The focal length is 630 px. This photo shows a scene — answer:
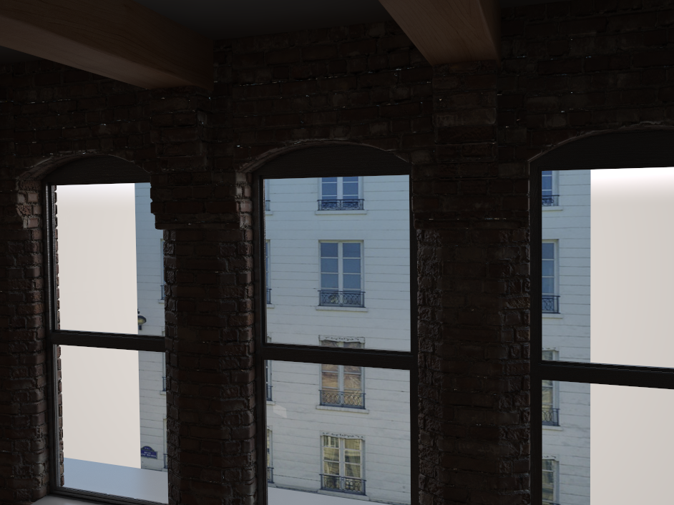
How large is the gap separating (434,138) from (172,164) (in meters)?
1.37

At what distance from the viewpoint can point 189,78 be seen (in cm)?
308

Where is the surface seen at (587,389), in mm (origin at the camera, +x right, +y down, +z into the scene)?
(1185, 646, 3042)

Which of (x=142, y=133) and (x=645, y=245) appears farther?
(x=142, y=133)

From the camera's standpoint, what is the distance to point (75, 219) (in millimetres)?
3938

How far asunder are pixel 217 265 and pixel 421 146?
49.8 inches

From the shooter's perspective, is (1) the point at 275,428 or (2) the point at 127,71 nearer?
(2) the point at 127,71

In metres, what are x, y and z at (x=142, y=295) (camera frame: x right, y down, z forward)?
(-1.17, 0.26, 3.82)

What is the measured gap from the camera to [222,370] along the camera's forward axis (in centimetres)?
347

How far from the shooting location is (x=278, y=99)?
10.5 ft

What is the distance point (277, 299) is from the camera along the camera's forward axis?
3539mm

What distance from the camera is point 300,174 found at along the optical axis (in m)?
3.43

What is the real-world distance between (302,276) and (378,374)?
66 cm

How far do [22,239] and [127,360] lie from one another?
3.27 ft

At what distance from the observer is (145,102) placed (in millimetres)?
3454

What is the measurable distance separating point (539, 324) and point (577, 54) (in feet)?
4.14

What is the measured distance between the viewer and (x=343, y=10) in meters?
2.83

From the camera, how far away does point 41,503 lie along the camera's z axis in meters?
3.95

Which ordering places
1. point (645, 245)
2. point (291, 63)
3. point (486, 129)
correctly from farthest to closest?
1. point (291, 63)
2. point (645, 245)
3. point (486, 129)

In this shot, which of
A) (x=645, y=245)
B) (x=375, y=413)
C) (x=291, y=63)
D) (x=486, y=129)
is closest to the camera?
(x=486, y=129)

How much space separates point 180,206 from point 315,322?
38.2 inches

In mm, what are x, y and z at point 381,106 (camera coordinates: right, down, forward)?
(216, -703, 3041)

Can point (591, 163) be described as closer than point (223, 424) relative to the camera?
Yes
